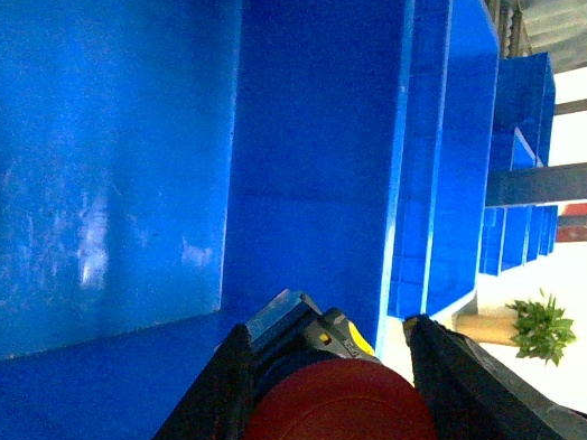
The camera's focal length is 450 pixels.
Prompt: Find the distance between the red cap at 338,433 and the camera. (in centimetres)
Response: 8

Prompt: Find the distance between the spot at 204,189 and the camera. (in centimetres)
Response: 40

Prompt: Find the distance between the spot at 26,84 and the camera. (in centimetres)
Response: 27

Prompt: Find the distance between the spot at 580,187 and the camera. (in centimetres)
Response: 76

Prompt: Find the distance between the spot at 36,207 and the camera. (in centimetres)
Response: 28

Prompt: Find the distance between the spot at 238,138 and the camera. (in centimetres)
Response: 43

